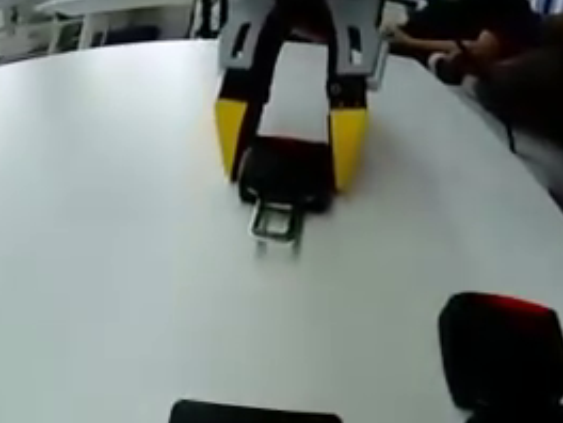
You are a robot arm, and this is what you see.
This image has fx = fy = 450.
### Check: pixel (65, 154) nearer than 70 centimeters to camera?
Yes

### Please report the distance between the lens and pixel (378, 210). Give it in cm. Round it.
~27 centimeters

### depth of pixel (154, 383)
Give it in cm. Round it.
~15 centimeters

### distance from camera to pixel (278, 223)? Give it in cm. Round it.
~24 centimeters

